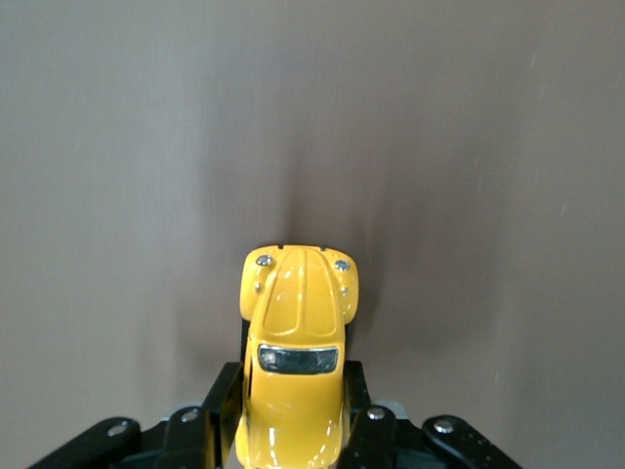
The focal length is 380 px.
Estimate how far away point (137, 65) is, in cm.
14.5
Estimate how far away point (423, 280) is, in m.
0.171
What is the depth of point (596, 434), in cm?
19.3
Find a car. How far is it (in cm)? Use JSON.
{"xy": [298, 353], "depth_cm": 13.2}
